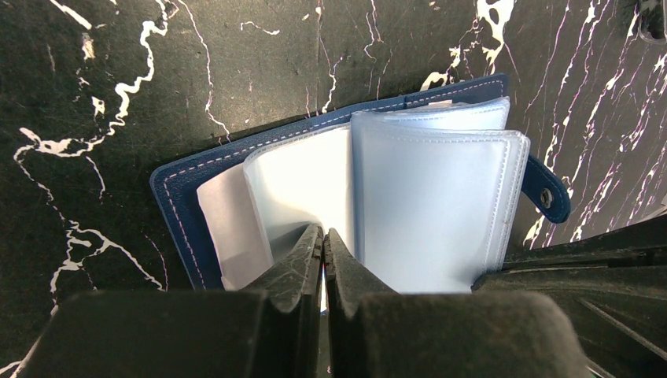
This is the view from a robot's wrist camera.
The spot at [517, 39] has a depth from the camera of 177 mm.
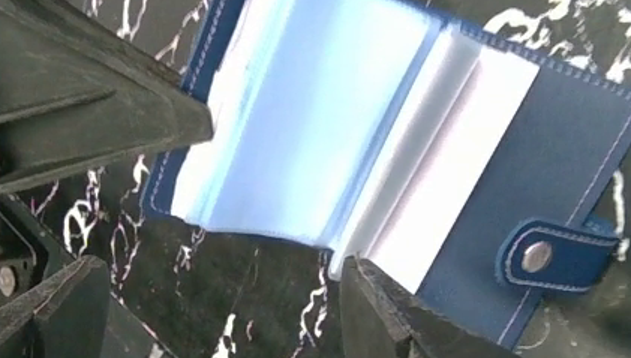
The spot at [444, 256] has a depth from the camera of 241 mm.
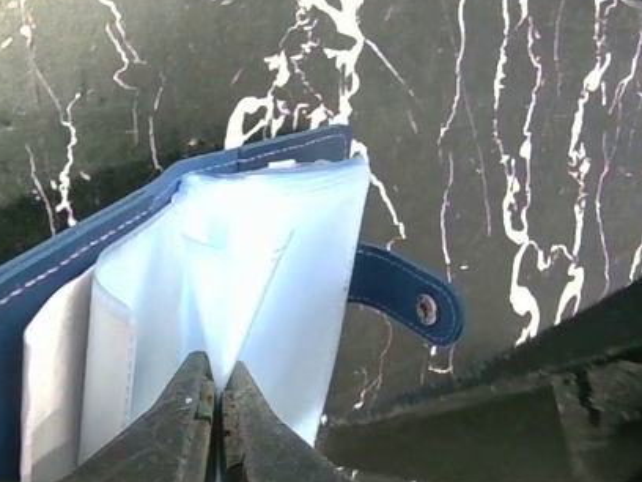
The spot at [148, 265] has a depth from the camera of 145 mm.
